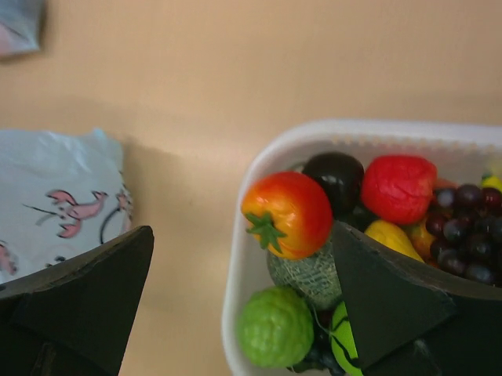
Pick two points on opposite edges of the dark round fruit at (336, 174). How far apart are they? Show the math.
Real size ~ 6.0 cm
Edge pixels: (321, 153), (357, 203)
Size in pixels = sqrt((357 - 321)**2 + (203 - 153)**2) = 62 px
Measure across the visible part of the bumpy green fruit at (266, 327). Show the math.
Real size ~ 7.1 cm
Edge pixels: (237, 327), (313, 327)
Size in pixels = 313 - 237 = 76 px
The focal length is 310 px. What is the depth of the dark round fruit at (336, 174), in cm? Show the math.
Distance from the camera = focal length * real size / size in pixels = 310 * 6.0 / 62 = 30.0 cm
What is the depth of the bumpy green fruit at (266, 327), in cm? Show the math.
Distance from the camera = focal length * real size / size in pixels = 310 * 7.1 / 76 = 29.0 cm
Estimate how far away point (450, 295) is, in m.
0.06
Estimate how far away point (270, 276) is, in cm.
36.7
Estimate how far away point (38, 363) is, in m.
0.07
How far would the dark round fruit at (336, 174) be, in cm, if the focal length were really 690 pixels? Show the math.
Distance from the camera = focal length * real size / size in pixels = 690 * 6.0 / 62 = 66.8 cm
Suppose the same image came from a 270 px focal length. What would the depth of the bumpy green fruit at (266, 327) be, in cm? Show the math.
Distance from the camera = focal length * real size / size in pixels = 270 * 7.1 / 76 = 25.2 cm
